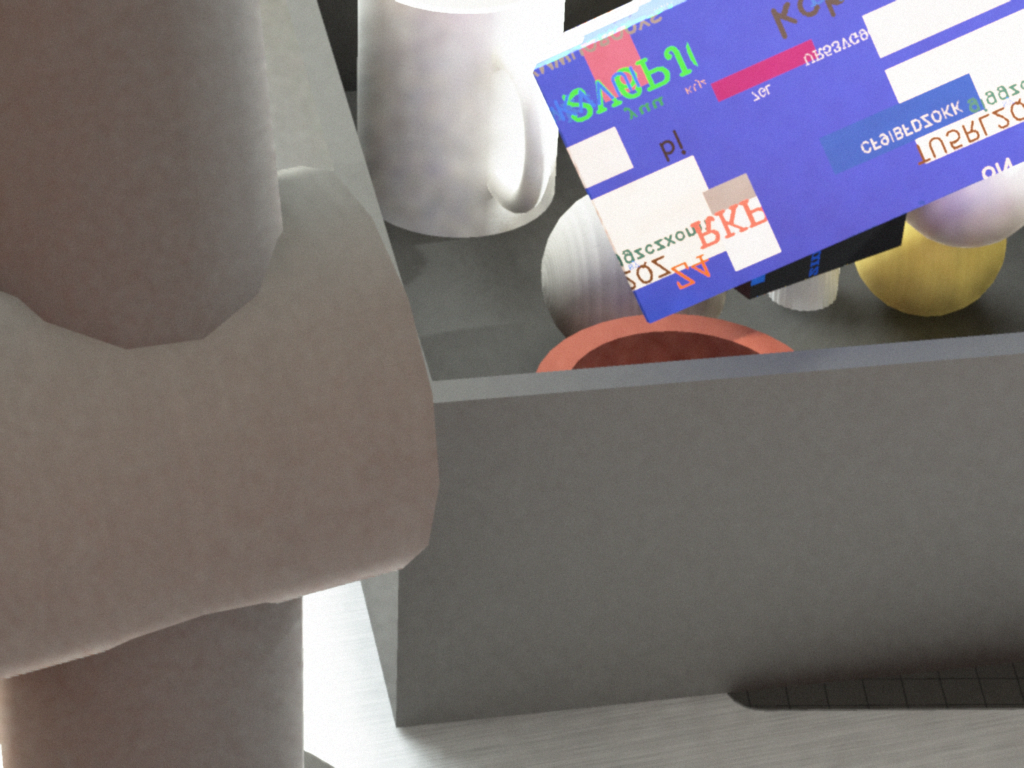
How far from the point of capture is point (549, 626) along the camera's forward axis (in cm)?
84.9

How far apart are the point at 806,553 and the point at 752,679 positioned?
1.96 inches

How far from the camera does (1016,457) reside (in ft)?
2.78

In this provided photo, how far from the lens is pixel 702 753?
0.86 meters

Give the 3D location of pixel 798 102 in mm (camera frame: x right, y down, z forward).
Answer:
(86, -84, 847)

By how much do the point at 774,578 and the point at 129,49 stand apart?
33.0 centimetres

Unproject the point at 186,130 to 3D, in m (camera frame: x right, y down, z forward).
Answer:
(-0.070, -0.055, 0.610)

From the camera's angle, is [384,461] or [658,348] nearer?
[384,461]

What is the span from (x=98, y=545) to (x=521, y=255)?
0.47 m

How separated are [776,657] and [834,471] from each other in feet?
0.23

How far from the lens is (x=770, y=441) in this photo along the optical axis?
825 millimetres

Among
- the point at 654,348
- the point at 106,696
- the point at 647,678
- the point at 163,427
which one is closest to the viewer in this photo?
the point at 163,427

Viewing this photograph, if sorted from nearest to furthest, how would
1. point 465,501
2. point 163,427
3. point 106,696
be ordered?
point 163,427
point 106,696
point 465,501

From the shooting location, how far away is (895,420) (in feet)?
2.72

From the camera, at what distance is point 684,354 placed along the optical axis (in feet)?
3.14

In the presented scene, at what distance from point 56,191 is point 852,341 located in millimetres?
485

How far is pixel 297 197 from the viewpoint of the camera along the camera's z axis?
2.168ft

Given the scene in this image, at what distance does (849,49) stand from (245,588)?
11.41 inches

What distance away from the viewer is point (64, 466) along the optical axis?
0.61 meters

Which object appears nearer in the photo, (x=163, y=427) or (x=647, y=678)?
(x=163, y=427)

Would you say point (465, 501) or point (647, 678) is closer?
point (465, 501)

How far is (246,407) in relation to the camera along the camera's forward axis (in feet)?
2.06

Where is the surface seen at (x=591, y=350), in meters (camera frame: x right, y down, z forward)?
(0.026, -0.011, 0.941)
